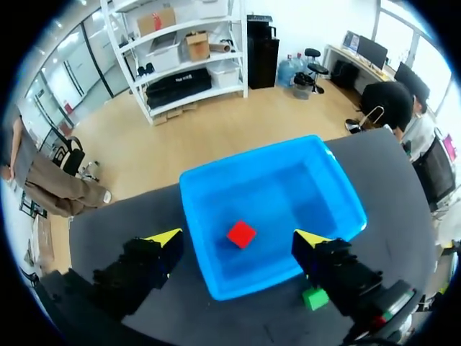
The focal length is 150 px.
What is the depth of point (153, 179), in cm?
110.7
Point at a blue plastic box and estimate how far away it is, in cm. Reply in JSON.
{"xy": [209, 202], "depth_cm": 23.9}
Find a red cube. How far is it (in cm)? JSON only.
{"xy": [241, 233], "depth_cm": 19.1}
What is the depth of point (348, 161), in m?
0.279
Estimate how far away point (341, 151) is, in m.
0.292
